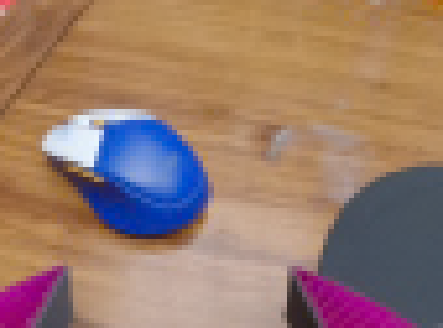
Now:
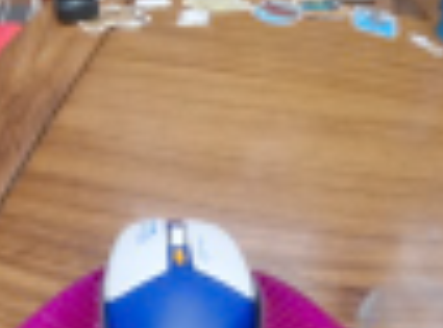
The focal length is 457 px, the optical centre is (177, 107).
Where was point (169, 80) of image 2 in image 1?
[155, 7]
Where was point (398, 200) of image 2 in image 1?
[315, 83]
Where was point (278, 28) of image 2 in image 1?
out of view
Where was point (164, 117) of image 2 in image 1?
[149, 28]
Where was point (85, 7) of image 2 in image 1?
out of view
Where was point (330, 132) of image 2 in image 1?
[270, 42]
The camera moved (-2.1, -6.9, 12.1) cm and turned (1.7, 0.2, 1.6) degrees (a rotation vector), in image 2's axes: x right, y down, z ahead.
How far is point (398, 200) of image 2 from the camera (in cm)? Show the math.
Match in image 1: (315, 83)
Lens distortion: too large to triangulate
Estimated depth ≈ 25.0 cm
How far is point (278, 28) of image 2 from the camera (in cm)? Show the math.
Match in image 1: out of view, so can't triangulate
Estimated depth ≈ 41.5 cm
